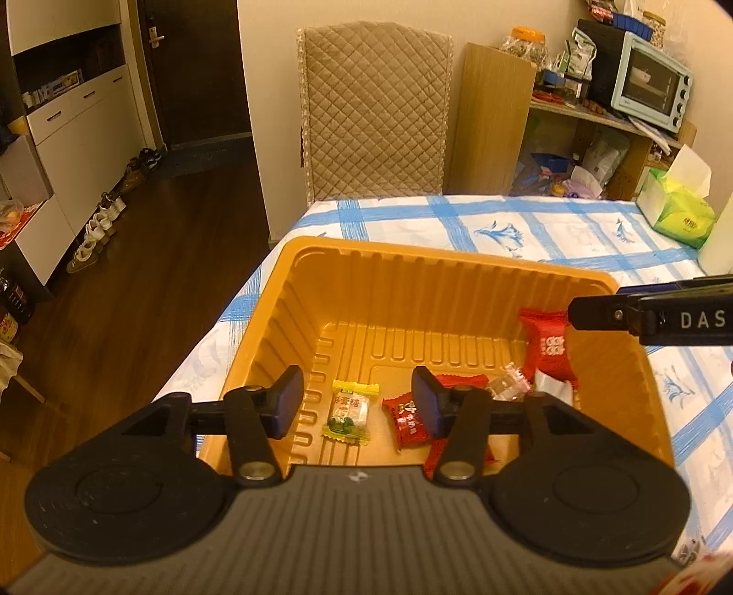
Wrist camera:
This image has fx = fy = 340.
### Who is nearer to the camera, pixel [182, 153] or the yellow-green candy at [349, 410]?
yellow-green candy at [349, 410]

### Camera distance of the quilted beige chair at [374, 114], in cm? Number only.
86.8

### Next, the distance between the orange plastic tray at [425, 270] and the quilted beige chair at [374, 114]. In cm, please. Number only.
78.5

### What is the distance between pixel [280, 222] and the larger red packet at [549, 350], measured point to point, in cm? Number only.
126.3

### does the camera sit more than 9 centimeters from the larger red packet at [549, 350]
yes

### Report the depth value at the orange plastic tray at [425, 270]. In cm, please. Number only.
24.4

